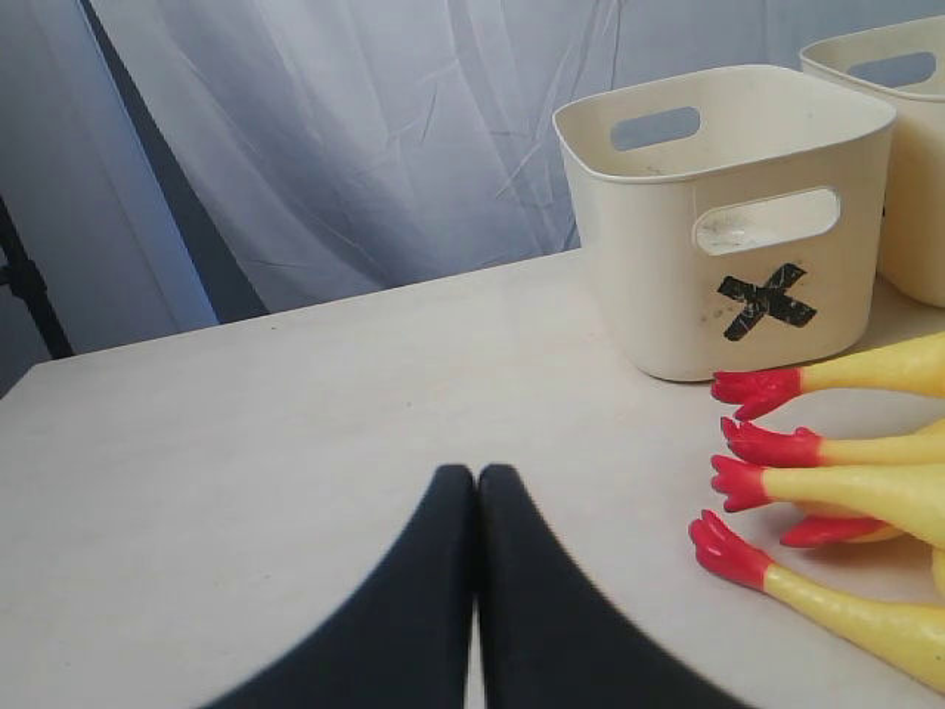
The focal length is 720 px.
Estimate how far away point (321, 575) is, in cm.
39.0
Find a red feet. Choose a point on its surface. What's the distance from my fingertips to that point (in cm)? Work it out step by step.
Where the fingertips would meet: pixel (480, 515), depth ≈ 12.0 cm
Red feet: pixel (724, 553), depth ≈ 32.2 cm
Forward = object depth - fingertip depth = 32.2 - 12.0 = 20.2 cm
Right of the fingertips ≈ 11.0 cm
Down from the fingertips ≈ 7.0 cm
Total distance = √(forward² + right² + down²) = √(20.2² + 11.0² + 7.0²) = 24.0 cm
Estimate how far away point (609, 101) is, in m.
0.602
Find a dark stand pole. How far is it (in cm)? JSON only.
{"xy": [37, 306], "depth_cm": 78.5}
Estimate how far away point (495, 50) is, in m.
0.747
